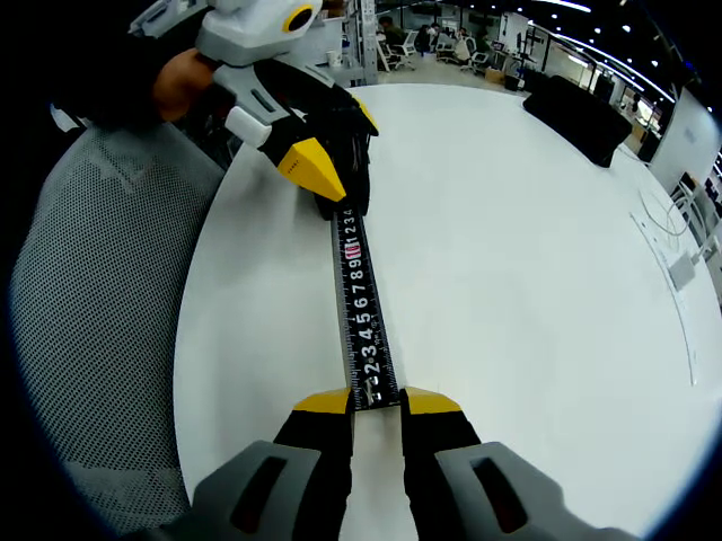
Depth order question: does pixel column 467, row 461 come after pixel column 272, row 434 going away from the camera? Yes or no?
No.
From the camera, how far is pixel column 556, row 203 (m)? Number only.
0.193
what is distance of pixel column 456, row 470 to the camera
Give it in m. Number only.
0.045
